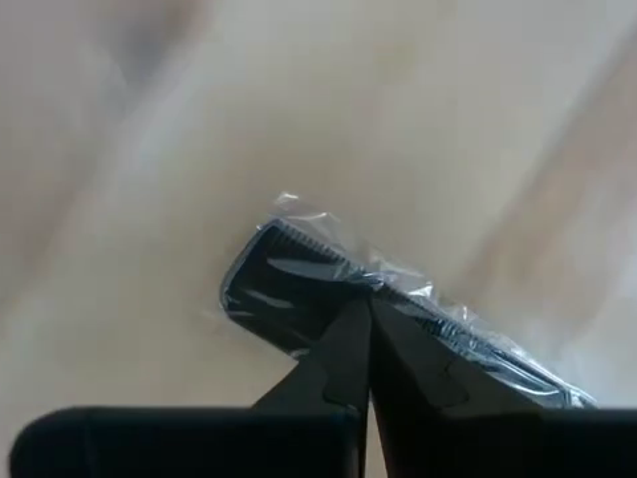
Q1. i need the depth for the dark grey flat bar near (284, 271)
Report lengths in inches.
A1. 3.6 inches

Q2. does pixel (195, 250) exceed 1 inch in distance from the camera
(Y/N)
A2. Y

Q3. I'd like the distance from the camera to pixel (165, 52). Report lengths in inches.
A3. 3.2 inches

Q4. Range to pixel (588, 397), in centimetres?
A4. 11.3 centimetres

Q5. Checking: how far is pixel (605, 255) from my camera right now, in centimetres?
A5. 10.4 centimetres

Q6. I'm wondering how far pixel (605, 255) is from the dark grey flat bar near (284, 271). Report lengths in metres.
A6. 0.080 metres

